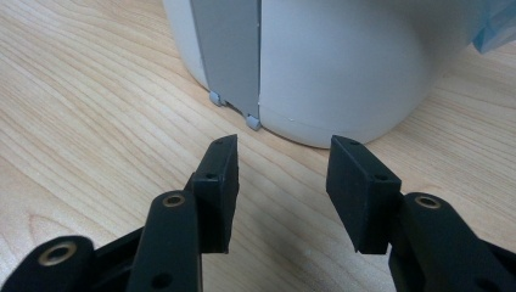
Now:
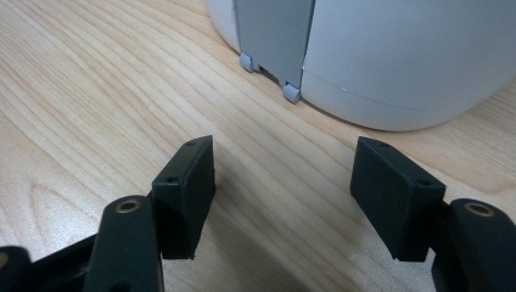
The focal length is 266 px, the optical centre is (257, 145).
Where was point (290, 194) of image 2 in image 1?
[255, 206]
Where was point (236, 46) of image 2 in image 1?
[206, 85]
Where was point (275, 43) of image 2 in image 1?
[236, 84]
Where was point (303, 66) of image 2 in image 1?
[259, 102]
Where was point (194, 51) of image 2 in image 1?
[170, 90]
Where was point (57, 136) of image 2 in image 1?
[51, 171]
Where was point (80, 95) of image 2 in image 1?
[70, 133]
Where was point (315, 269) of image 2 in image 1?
[277, 265]
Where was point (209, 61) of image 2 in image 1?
[184, 98]
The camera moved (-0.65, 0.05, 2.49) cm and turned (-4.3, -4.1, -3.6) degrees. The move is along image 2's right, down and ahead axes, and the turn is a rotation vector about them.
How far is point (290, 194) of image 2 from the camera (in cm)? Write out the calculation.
Same point in image 1: (255, 206)
Lens distortion: small
With the camera's turn undone = (255, 206) rotated by (4.3, 4.1, 3.6) degrees = (271, 186)
Disparity in x = 271 - 290 = -19 px
Pixels from centre = 271 - 257 = 14 px
Depth = (focal length * move right - pixels from centre * move ahead) / disparity = (266 * (-0.65) - 14 * 2.49) / (-19) = (-172.9 - 34.86) / (-19) = -207.76 / (-19) = 10.9 cm
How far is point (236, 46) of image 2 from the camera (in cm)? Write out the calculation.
Same point in image 1: (206, 85)
Lens distortion: small
With the camera's turn undone = (206, 85) rotated by (4.3, 4.1, 3.6) degrees = (229, 62)
Disparity in y = 62 - 46 = 16 px
Pixels from centre = 62 - 145 = -83 px
Depth = (focal length * move down - pixels from centre * move ahead) / disparity = (266 * 0.05 - (-83) * 2.49) / 16 = (13.3 - (-206.67)) / 16 = 219.97 / 16 = 13.7 cm
